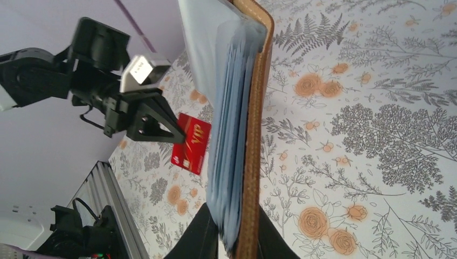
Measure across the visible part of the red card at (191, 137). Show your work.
Real span ≈ 7.7 cm
Edge pixels: (184, 168), (196, 118)
Apparent span = √((196 - 184)² + (168 - 118)²) = 51 px
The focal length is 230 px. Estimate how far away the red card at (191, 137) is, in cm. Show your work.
Distance = focal length × real span / apparent span = 230 × 7.7 / 51 = 34.7 cm
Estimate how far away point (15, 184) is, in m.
0.656
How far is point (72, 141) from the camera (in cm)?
69.5
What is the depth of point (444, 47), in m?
0.294
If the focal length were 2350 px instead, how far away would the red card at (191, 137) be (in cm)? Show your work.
Distance = focal length × real span / apparent span = 2350 × 7.7 / 51 = 354.8 cm
